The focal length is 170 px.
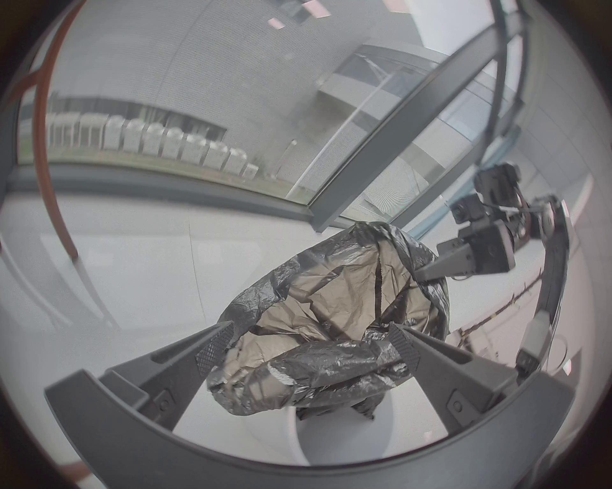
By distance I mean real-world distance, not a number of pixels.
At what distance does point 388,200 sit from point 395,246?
148.6 centimetres

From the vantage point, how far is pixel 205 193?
49.5 centimetres

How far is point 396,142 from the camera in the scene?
0.637 metres

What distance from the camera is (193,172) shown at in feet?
1.560

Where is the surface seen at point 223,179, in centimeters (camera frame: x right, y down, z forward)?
(-30.7, -24.7, 56.4)

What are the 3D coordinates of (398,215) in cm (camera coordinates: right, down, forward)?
(115.7, -36.0, 187.7)

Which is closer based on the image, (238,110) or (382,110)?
(238,110)

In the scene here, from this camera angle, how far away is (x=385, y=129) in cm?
65.6

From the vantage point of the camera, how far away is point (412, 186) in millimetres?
1425

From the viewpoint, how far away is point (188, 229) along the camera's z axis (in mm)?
437

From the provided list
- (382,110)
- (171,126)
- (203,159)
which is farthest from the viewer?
(382,110)

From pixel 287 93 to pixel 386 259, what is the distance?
58.9 centimetres

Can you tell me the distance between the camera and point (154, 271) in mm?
307

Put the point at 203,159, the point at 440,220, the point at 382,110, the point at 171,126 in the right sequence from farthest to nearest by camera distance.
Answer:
the point at 440,220
the point at 382,110
the point at 203,159
the point at 171,126

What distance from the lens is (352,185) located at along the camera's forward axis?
0.791 m

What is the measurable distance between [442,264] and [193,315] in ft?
1.488

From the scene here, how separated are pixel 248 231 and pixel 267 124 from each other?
0.390 m

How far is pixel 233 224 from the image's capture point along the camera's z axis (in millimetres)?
571

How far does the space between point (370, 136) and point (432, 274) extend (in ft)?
2.751

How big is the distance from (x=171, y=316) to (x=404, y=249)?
0.440 m

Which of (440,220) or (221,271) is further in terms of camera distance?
(440,220)

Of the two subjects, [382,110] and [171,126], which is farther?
[382,110]

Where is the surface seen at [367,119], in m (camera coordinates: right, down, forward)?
(0.290, -0.590, 0.636)
